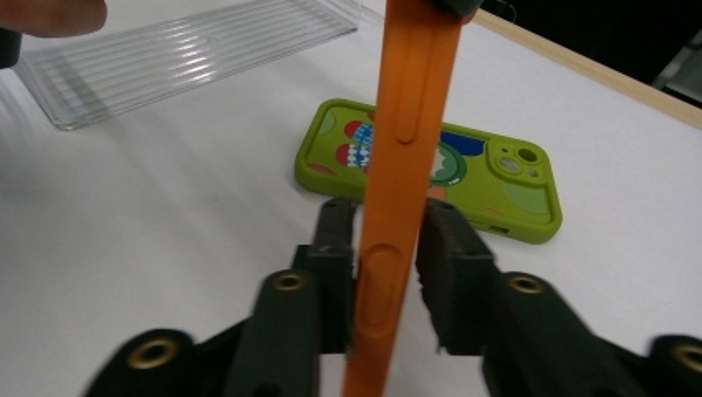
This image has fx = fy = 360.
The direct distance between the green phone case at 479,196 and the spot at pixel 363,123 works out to 84 millimetres.
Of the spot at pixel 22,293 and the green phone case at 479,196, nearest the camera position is the spot at pixel 22,293.
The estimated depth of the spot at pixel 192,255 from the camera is 171 millimetres.
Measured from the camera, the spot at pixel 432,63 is 65 millimetres away.
